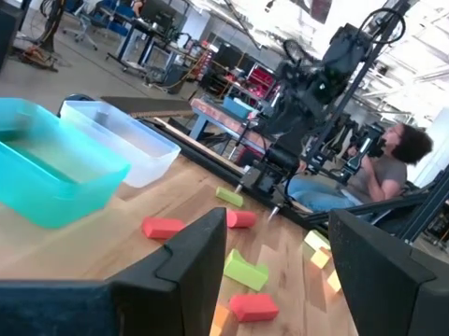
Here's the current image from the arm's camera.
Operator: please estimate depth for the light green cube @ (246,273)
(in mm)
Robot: 426 mm
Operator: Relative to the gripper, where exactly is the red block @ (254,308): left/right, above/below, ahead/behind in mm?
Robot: left: 12 mm; down: 234 mm; forward: 197 mm
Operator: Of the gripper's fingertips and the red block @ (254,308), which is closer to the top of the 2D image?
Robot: the gripper's fingertips
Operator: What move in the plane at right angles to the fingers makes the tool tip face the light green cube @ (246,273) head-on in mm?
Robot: left: 24 mm; down: 227 mm
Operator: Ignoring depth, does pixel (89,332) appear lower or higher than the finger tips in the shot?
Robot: lower
